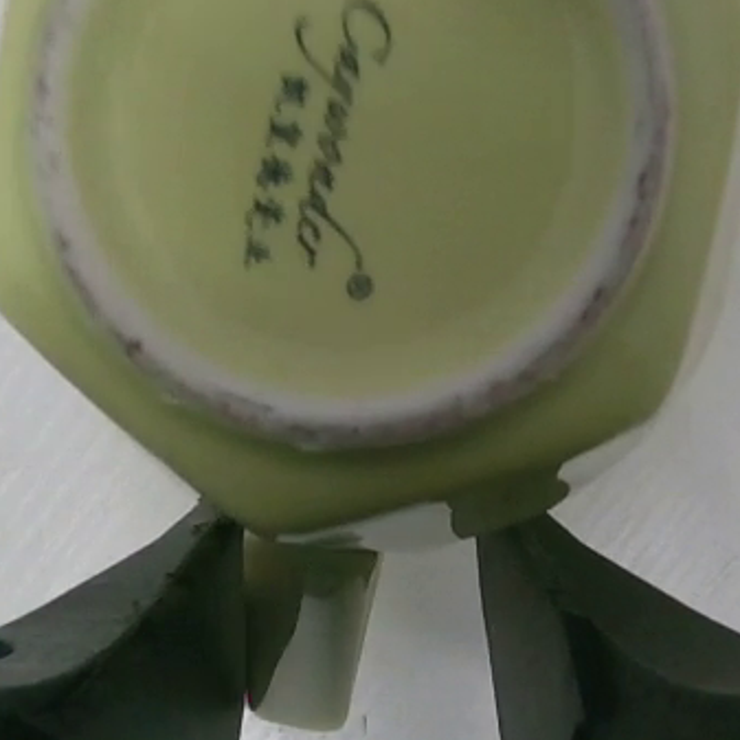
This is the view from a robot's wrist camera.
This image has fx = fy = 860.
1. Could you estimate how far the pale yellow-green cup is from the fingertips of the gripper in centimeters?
9.3
